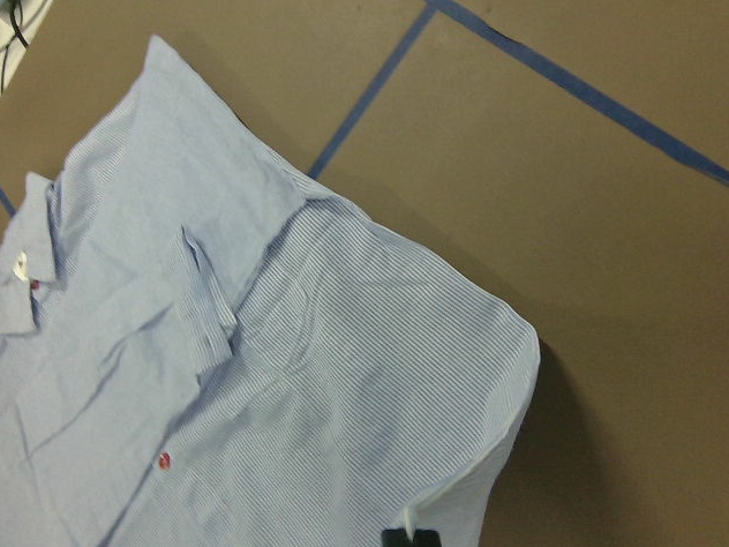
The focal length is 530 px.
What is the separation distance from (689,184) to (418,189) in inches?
6.26

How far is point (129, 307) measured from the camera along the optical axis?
1.538ft

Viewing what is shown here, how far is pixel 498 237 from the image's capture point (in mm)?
336

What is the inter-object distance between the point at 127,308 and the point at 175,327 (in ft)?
0.208

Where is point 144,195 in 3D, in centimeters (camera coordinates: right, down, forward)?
(-19.6, -7.0, 47.6)

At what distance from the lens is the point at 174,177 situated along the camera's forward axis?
46.2cm

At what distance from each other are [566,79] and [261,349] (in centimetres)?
28.1

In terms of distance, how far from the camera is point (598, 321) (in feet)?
1.002

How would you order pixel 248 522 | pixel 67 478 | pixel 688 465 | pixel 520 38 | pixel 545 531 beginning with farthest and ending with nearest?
pixel 67 478 → pixel 248 522 → pixel 520 38 → pixel 545 531 → pixel 688 465

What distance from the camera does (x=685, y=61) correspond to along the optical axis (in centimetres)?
29.9

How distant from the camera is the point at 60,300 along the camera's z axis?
51.4 cm

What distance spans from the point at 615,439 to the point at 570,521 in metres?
0.053

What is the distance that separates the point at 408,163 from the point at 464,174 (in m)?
0.041

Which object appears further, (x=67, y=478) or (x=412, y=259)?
(x=67, y=478)

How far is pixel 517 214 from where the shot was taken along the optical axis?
1.090ft

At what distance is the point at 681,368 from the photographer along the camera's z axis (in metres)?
0.285

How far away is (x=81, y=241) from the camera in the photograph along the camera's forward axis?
0.509m

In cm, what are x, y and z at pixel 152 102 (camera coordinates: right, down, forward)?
(-19.1, -15.4, 48.0)

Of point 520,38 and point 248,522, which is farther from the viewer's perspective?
point 248,522

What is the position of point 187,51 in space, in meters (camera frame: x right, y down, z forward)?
(-0.157, -0.198, 0.474)

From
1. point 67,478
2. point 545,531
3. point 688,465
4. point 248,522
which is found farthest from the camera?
point 67,478

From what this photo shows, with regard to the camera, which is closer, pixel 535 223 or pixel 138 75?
pixel 535 223

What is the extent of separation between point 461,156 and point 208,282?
0.220 m
